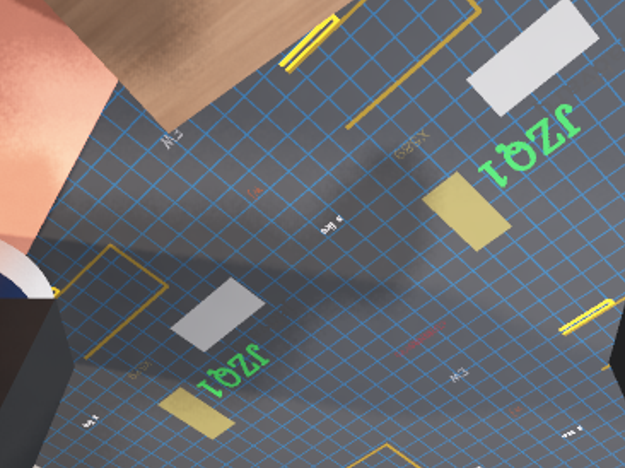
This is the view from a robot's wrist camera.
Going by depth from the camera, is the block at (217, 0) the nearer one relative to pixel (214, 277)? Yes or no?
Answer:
yes
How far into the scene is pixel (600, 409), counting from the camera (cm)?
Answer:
Roughly 31.5 centimetres from the viewpoint.
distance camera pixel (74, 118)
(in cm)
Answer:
I'd say 25.0 centimetres.
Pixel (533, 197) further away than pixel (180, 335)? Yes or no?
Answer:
no
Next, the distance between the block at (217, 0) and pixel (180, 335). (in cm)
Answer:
approx 15.4 centimetres
